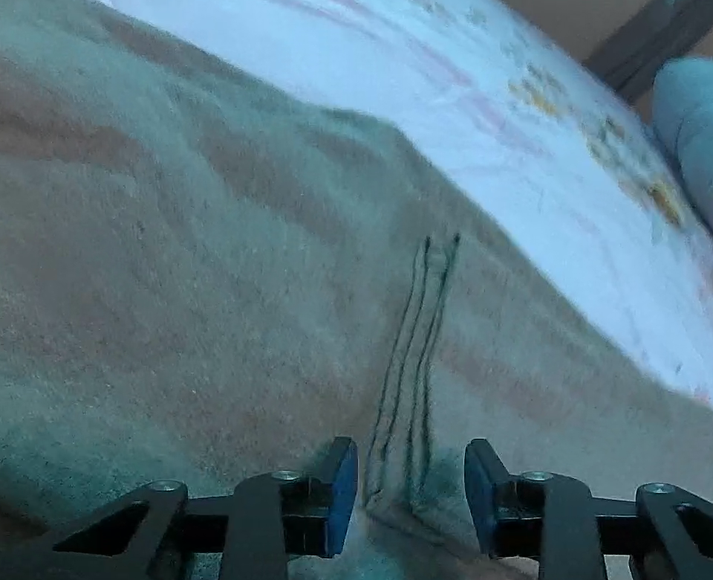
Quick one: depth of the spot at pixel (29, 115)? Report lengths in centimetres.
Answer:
16.1
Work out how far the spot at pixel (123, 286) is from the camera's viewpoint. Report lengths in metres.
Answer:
0.155
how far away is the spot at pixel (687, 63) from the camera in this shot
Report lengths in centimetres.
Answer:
112.8
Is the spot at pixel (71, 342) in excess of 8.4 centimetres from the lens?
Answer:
yes
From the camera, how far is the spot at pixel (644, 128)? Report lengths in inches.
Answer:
49.0
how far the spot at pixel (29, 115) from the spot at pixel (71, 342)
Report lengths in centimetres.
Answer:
8.5
